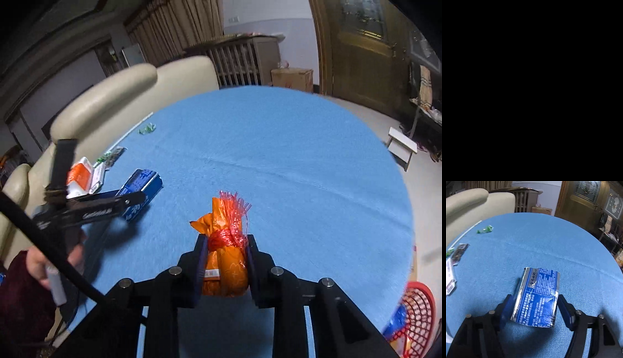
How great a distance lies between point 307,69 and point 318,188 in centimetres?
229.4

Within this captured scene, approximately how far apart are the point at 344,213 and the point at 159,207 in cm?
26.5

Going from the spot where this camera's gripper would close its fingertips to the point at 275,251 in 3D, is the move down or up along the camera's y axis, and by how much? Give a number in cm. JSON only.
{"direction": "down", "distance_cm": 2.6}

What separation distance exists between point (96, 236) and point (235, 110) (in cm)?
44.4

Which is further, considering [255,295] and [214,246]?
[214,246]

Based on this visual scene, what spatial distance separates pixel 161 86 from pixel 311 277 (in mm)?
806

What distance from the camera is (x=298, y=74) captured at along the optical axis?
142.3 centimetres

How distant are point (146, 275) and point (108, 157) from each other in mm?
416

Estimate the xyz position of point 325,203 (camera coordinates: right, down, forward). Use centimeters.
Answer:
(13.0, 1.3, 18.9)

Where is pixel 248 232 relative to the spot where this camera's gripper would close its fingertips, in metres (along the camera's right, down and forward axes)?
(0.029, 0.009, 0.068)

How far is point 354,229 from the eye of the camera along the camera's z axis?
0.15 metres

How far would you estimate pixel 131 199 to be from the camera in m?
0.20

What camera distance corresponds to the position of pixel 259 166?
0.860 feet

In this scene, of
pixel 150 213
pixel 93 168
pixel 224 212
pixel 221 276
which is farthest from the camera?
pixel 93 168

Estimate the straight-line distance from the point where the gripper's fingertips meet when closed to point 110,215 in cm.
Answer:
12.8

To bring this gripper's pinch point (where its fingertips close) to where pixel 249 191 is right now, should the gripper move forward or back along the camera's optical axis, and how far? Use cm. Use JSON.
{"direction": "forward", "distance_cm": 10.6}

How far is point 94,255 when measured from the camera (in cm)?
22.1

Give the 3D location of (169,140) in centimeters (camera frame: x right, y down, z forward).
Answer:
(-13.5, -13.5, 39.5)

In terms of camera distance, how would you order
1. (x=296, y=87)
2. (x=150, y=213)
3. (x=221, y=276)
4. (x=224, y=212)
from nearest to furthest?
(x=221, y=276) < (x=224, y=212) < (x=150, y=213) < (x=296, y=87)

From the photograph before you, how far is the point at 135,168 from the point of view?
1.162 ft

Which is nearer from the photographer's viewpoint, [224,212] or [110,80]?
[224,212]

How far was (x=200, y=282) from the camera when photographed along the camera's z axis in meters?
0.08

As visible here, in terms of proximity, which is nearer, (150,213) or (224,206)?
(224,206)

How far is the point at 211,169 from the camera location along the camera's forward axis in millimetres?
283

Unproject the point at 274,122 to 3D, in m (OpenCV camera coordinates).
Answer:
(0.111, -0.160, 0.342)

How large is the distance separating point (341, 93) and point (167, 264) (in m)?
2.57

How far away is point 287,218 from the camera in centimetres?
19.3
